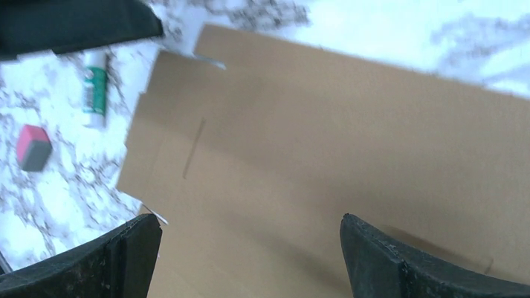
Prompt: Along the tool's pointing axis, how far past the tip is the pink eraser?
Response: Approx. 0.201 m.

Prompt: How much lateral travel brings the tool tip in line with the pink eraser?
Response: Left 0.268 m.

